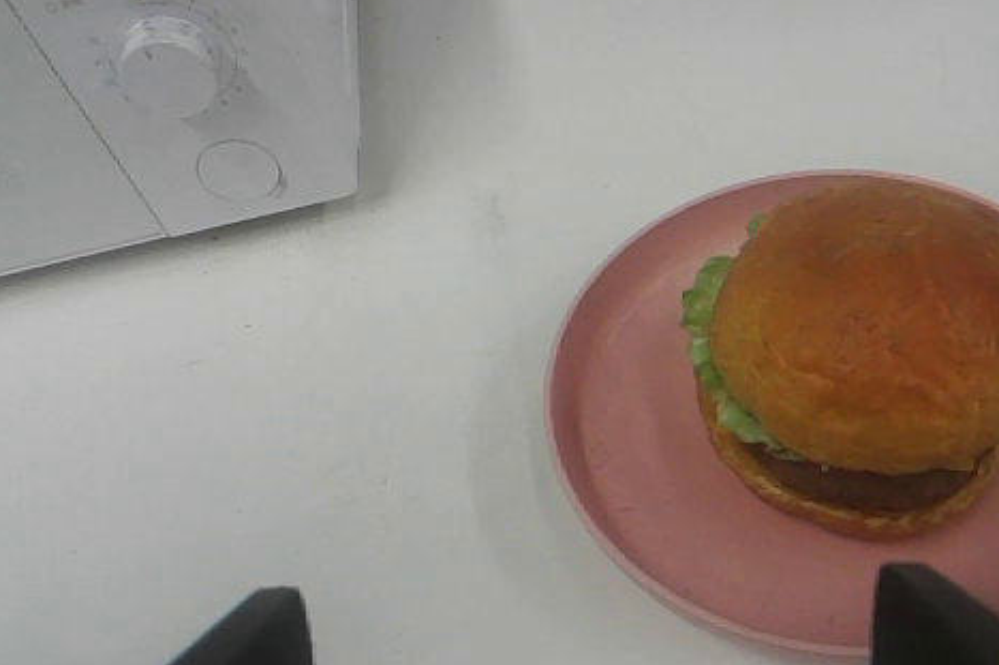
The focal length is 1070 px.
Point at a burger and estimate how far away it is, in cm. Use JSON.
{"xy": [869, 336], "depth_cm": 31.1}
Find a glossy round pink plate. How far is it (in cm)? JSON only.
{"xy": [756, 571], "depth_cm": 37.8}
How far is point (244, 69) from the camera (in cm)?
43.5
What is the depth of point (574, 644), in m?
0.377
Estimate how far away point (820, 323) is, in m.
0.316
